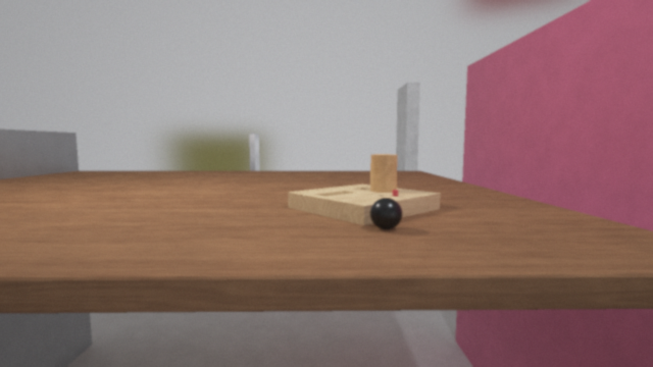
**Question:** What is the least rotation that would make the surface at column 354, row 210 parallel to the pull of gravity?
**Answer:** 1 deg.

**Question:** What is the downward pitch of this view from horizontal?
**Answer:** 6 deg.

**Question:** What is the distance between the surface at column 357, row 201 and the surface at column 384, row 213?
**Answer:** 7.8 cm.

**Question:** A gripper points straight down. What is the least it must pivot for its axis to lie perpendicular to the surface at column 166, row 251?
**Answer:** 0 deg.

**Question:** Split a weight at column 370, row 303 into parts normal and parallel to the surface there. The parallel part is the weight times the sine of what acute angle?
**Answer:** 90 deg.

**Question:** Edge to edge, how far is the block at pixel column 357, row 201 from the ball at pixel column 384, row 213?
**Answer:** 1.2 cm.

